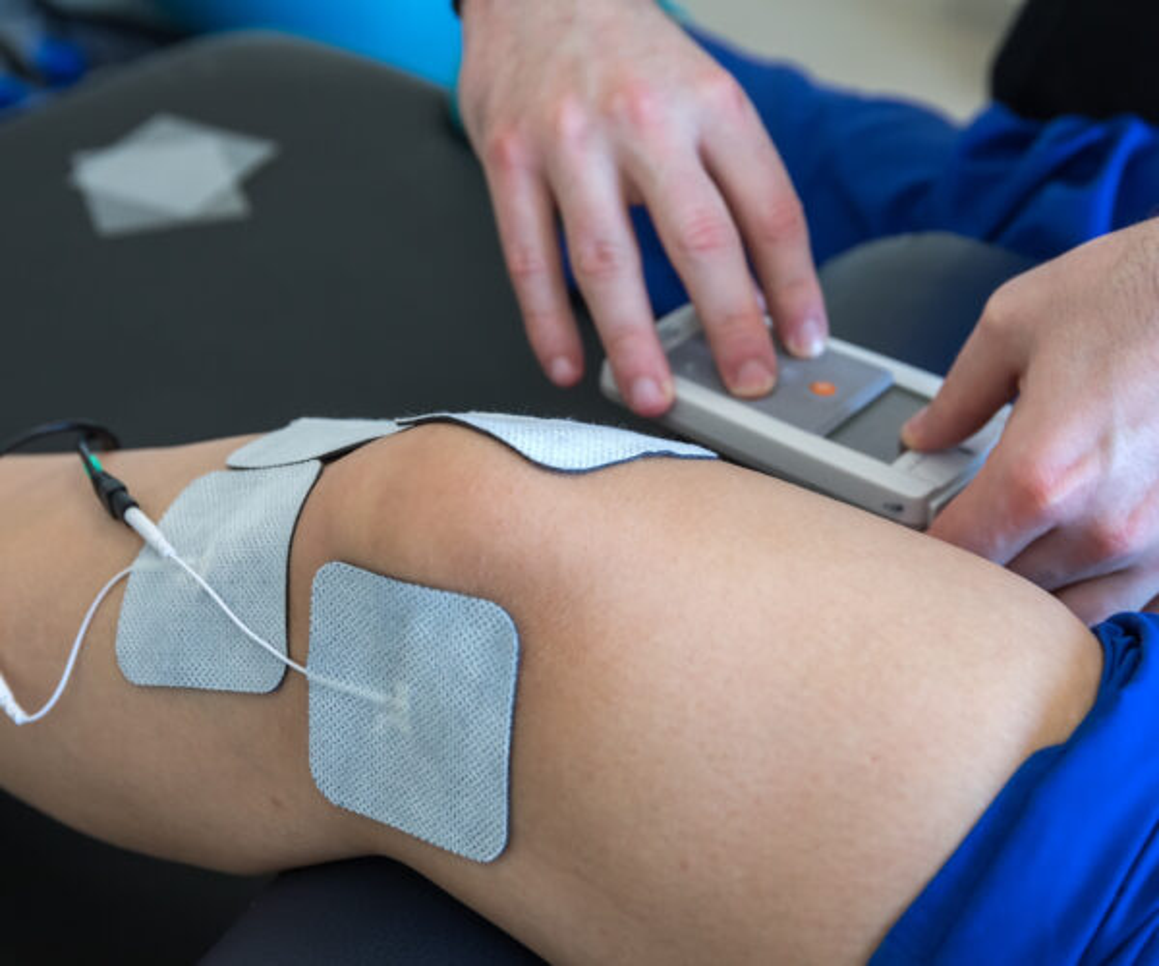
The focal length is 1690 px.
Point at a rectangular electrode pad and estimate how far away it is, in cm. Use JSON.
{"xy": [418, 706], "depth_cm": 40.3}
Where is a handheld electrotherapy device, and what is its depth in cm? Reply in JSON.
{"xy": [821, 422], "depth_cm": 53.9}
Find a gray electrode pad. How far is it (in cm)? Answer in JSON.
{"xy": [566, 441], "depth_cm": 42.5}
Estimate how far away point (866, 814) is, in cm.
36.3
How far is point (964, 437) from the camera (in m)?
0.503
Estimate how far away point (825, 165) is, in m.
0.699
